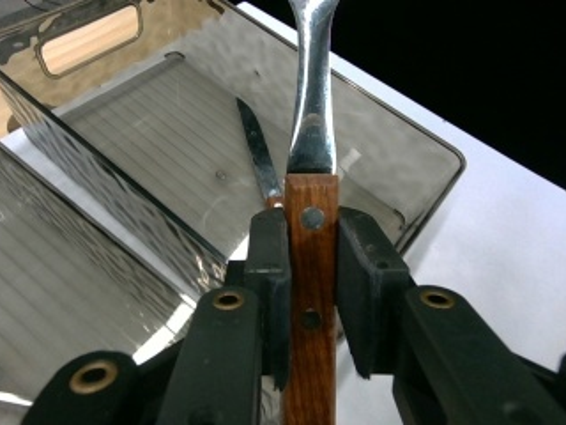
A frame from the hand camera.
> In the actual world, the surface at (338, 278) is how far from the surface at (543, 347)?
The distance is about 24.9 cm.
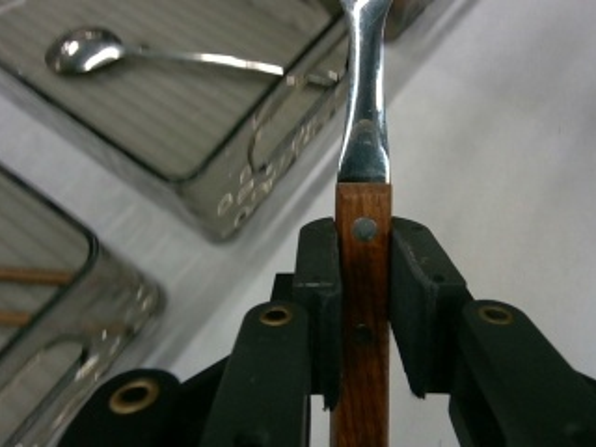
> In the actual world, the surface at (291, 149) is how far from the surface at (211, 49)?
The distance is about 10.6 cm.
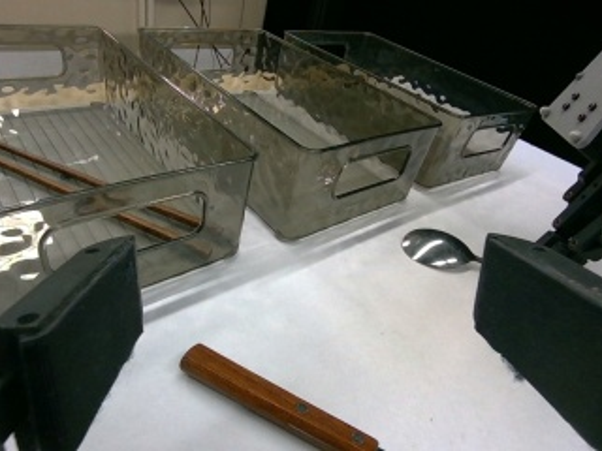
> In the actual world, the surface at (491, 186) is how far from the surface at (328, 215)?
The distance is about 23.1 cm.
